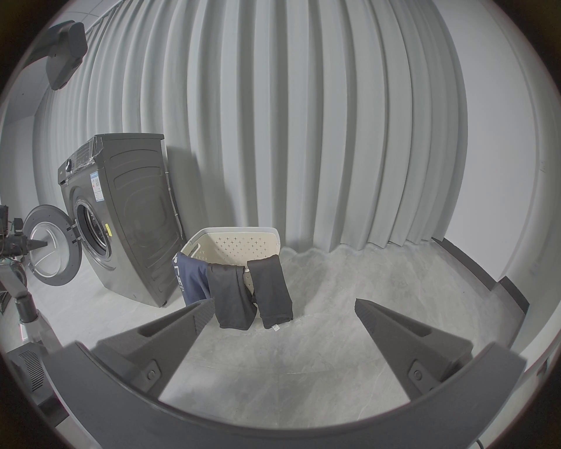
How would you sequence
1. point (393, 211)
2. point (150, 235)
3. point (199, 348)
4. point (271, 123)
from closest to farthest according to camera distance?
point (199, 348) < point (150, 235) < point (271, 123) < point (393, 211)

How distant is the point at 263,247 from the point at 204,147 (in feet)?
2.219

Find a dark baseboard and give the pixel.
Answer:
(479, 272)

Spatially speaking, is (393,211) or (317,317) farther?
(393,211)

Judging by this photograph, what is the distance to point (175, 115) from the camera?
2.251 ft

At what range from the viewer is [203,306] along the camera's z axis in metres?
0.087

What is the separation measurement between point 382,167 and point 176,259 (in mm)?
1185

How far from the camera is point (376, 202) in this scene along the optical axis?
3.078 feet

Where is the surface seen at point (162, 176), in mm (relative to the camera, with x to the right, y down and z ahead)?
(-641, -254, 671)

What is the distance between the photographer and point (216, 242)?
2.413ft

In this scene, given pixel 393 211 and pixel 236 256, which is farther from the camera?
pixel 393 211

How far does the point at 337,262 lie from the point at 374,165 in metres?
0.688

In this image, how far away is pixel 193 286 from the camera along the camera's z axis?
467mm

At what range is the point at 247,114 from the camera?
2.398ft

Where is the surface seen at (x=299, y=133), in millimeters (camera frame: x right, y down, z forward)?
(106, -512, 775)

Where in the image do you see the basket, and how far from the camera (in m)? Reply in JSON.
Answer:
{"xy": [234, 245], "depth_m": 0.746}

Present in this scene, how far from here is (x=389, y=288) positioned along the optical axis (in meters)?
0.757

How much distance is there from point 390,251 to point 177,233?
1587 mm

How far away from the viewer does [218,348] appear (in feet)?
1.621
